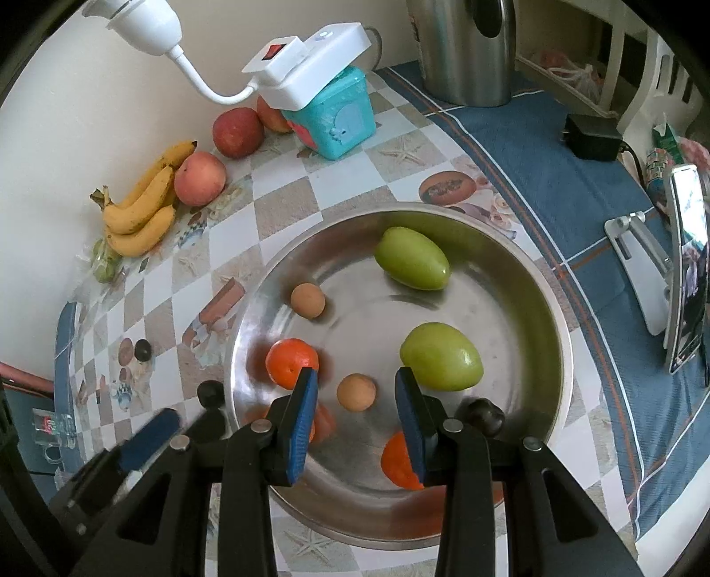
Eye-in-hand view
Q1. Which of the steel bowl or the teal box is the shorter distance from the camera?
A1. The steel bowl

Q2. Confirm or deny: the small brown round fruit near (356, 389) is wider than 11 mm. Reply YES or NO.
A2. YES

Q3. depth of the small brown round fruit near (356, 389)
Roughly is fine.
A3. Approximately 167 mm

